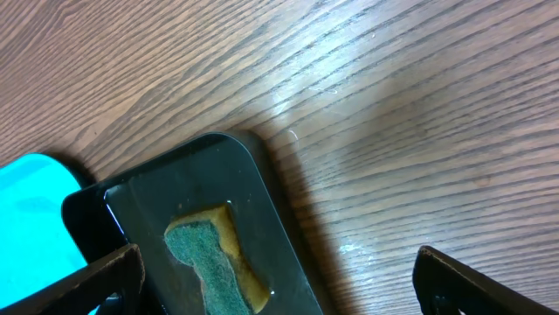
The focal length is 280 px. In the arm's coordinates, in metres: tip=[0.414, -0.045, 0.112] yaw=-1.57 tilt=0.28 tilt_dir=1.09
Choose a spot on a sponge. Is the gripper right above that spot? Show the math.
Sponge: at (201, 235)
Spot straight below the gripper: (319, 157)
Error right in the picture ≈ -0.082 m
Error up in the picture ≈ -0.059 m
Picture right, in the arm's axes = (cos(yaw), sin(yaw)) = (cos(-1.57), sin(-1.57)) = (0.001, -1.000)
Picture up, in the arm's axes = (-sin(yaw), cos(yaw)) = (1.000, 0.001)
Move = error right × picture right + error up × picture up = -0.082 × (0.001, -1.000) + (-0.059) × (1.000, 0.001) = (-0.059, 0.082) m
Target = tip + move = (0.414, -0.045) + (-0.059, 0.082) = (0.355, 0.037) m
Distance to move = √((-0.059)² + 0.082²) = 0.101 m
Lined up (within 0.02 m)? 0.101 ≥ 0.02, so no
